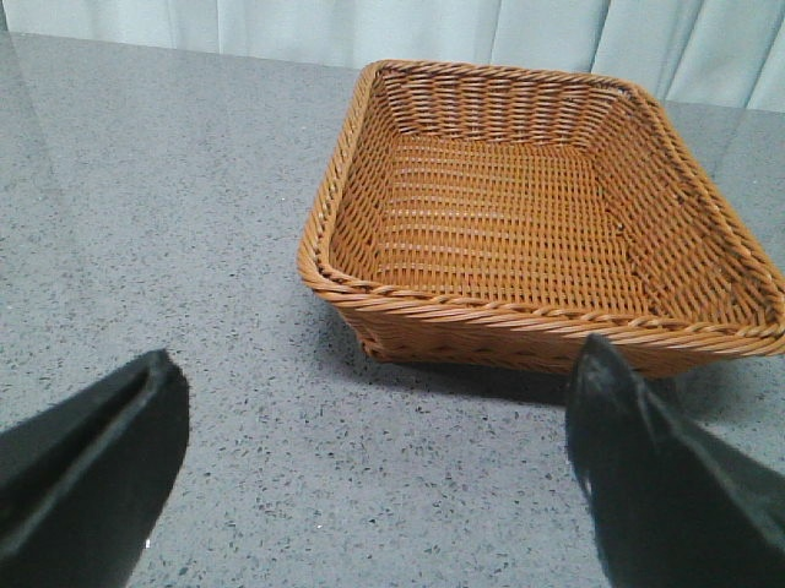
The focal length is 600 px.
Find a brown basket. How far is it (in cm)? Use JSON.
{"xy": [508, 213], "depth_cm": 44.6}
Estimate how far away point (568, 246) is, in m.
0.419
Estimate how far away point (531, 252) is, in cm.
40.7
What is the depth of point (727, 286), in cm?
32.7
